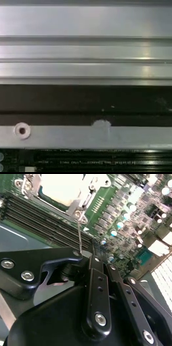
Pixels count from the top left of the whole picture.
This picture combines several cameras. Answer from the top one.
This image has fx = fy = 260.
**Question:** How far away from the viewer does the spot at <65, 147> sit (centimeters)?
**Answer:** ~7.4 centimeters.

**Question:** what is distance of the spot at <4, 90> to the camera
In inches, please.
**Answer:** ~2.9 inches.

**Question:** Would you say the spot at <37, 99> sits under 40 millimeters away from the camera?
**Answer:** No.

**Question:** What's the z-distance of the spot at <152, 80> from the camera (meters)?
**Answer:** ~0.272 meters.

